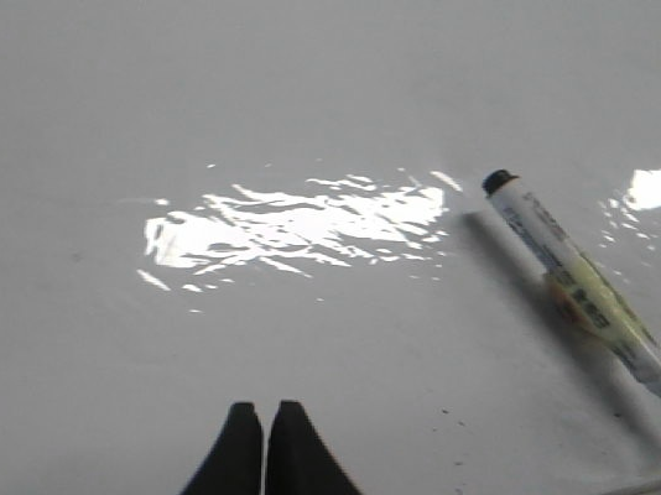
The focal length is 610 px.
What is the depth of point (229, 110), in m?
0.272
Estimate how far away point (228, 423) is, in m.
0.101
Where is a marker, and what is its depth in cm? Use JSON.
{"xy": [568, 274], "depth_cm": 25.8}
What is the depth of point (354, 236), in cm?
26.2
